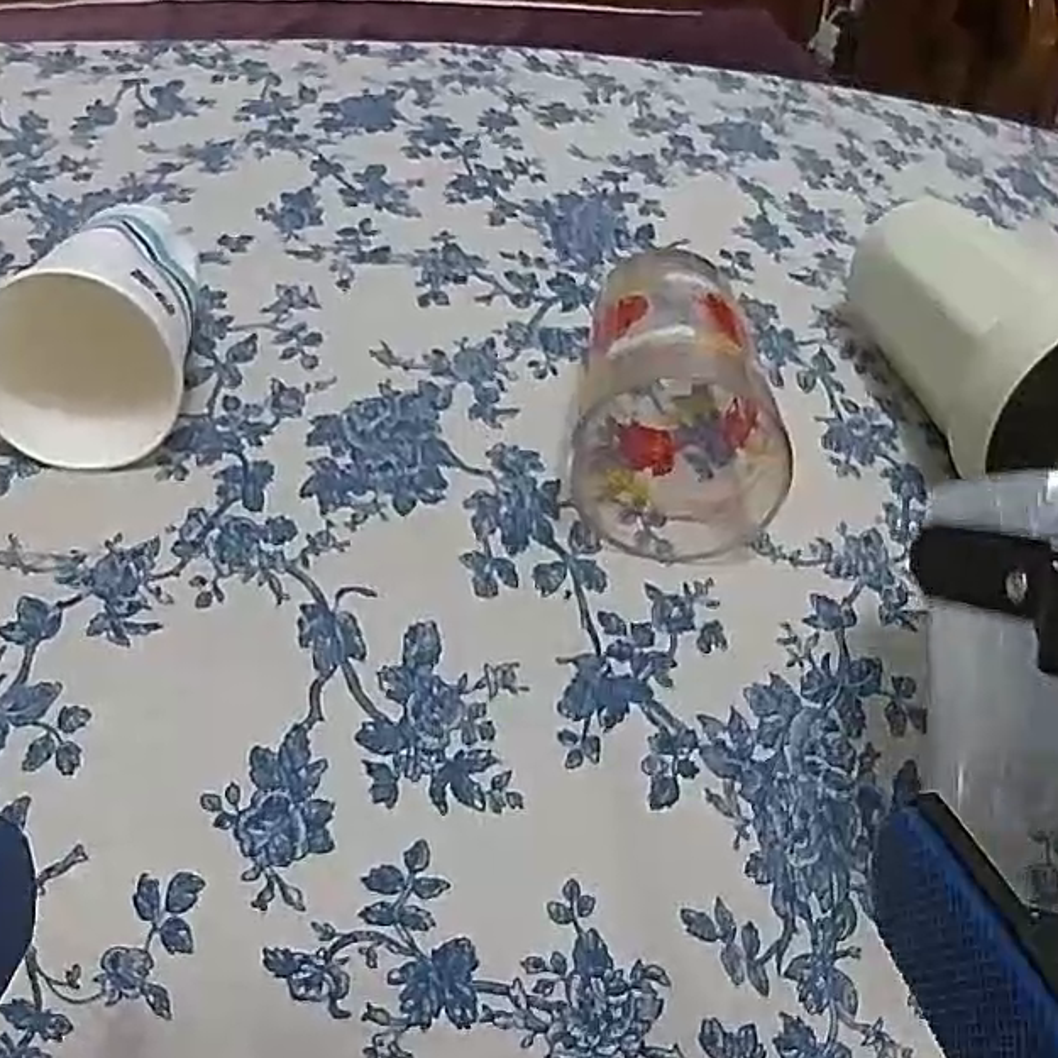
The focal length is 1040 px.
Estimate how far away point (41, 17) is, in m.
1.08
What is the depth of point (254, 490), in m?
0.32
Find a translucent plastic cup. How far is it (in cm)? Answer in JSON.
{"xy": [679, 442], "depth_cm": 31.0}
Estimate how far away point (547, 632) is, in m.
0.29
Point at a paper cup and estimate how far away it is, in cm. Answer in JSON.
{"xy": [78, 351], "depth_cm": 30.0}
